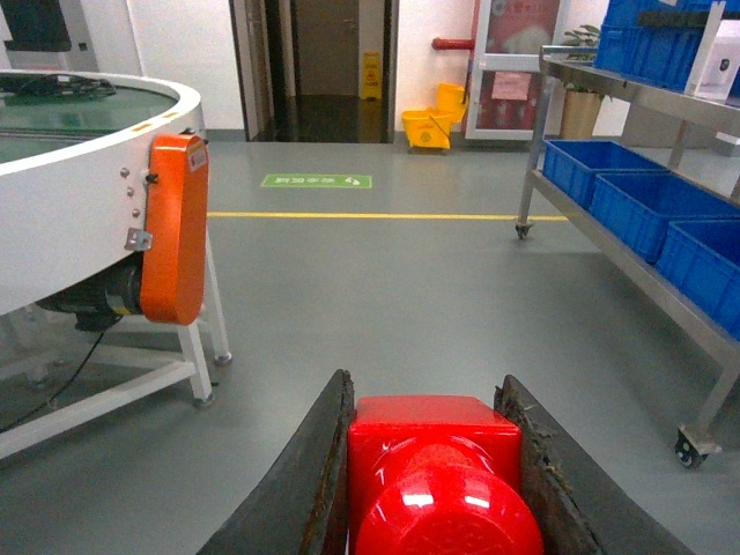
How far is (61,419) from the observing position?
1.192 m

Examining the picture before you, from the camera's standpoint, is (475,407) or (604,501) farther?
(475,407)

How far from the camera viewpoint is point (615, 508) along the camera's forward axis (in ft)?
0.212

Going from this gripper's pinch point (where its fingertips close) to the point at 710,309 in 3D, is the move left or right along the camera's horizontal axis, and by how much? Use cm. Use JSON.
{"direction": "right", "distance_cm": 90.7}

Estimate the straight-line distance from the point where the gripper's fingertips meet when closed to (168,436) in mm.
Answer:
1467

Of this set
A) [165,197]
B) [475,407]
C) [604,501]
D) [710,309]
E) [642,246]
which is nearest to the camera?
[604,501]

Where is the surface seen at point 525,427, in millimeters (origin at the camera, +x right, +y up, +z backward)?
(26, -24, -81)

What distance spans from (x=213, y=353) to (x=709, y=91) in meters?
1.798

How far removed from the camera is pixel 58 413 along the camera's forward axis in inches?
47.26

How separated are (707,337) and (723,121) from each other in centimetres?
55.4

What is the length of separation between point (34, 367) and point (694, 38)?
2.272m

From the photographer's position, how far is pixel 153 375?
1.336m

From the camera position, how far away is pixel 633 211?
158.4 cm

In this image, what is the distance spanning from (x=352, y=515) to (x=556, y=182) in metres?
2.306

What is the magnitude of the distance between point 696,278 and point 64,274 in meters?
1.569

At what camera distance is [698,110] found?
1.255 meters

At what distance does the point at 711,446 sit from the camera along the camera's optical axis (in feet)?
4.086

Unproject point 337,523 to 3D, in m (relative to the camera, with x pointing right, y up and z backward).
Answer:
(-0.007, -0.039, -0.078)

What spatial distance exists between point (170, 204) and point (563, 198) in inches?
64.30

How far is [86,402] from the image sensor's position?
1232 millimetres

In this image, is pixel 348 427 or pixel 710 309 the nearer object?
pixel 348 427

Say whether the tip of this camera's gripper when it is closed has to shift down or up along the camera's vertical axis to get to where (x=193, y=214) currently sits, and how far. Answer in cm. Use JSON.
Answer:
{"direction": "up", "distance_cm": 20.0}

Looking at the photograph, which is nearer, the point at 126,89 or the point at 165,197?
the point at 165,197

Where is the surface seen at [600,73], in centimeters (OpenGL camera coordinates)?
(86.6, 83.5, -178.2)

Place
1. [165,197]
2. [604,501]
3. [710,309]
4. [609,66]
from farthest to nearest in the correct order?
[609,66] > [710,309] > [165,197] > [604,501]

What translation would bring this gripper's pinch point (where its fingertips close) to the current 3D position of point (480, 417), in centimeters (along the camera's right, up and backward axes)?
(1.0, -0.1, 1.5)

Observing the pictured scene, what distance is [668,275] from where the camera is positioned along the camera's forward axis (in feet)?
4.677
